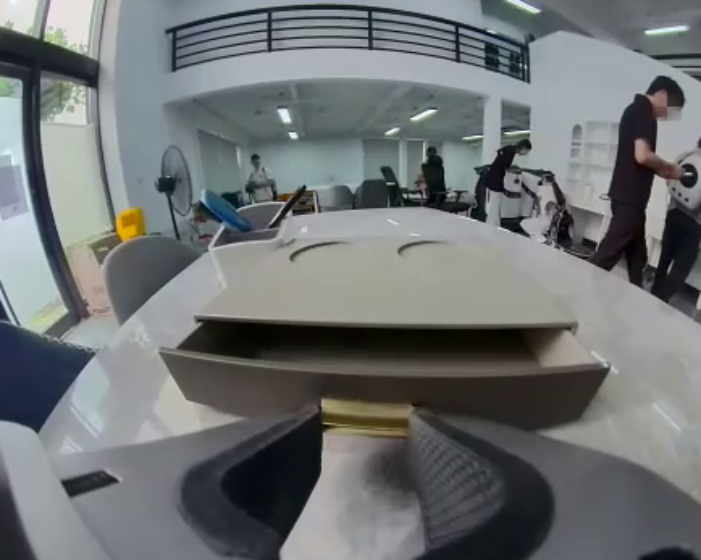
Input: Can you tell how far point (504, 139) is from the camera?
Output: Somewhere near 17.5 ft.
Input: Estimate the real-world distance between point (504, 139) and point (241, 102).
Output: About 20.8 ft, straight-line.
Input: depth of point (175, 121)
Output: I'd say 10.1 ft.
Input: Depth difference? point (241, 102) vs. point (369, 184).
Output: It's 2.9 ft deeper.
